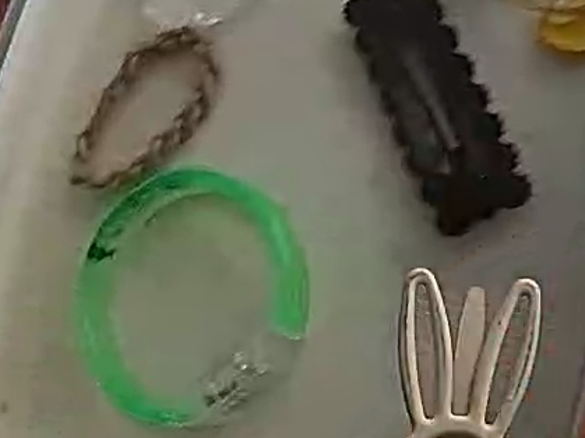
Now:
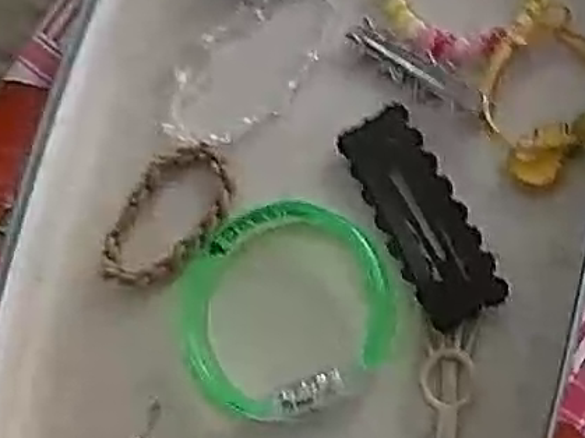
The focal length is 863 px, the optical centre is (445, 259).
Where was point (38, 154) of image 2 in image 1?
[2, 49]
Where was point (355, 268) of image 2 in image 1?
[358, 158]
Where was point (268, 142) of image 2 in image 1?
[263, 19]
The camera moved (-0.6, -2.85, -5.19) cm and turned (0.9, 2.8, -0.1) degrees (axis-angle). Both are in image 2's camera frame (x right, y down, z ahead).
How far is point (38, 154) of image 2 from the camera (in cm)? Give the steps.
In image 1: (2, 49)
Lens distortion: too large to triangulate
Depth ≈ 30.5 cm
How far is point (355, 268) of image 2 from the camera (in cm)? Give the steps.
In image 1: (358, 158)
Lens distortion: small
With the camera's turn undone = (358, 158) rotated by (-0.9, -2.8, 0.1) degrees = (316, 171)
Parallax in y = 171 - 268 = -97 px
Pixels from centre = 171 - 259 = -88 px
Depth = (focal length · move down - pixels from centre · move ahead) / parallax = (863 · (-2.85) - (-88) · (-5.19)) / (-97) = (-2459.55 - 456.72) / (-97) = -2916.27 / (-97) = 30.1 cm
